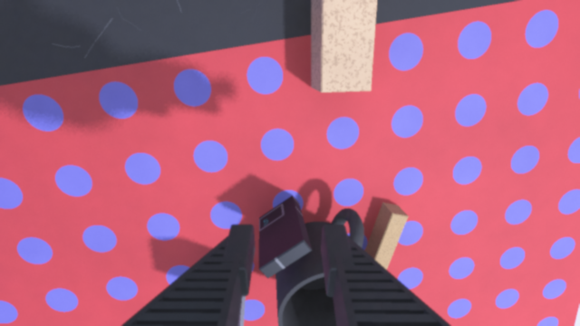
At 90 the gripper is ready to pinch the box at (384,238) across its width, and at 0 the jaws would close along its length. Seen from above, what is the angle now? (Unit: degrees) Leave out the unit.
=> 77
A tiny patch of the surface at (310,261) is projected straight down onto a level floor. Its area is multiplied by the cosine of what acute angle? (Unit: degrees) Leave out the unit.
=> 89
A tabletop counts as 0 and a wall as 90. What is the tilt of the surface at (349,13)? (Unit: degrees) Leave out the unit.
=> 0
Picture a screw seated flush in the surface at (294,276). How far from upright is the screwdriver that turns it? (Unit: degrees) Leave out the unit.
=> 89
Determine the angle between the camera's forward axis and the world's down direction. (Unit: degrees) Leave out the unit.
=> 20
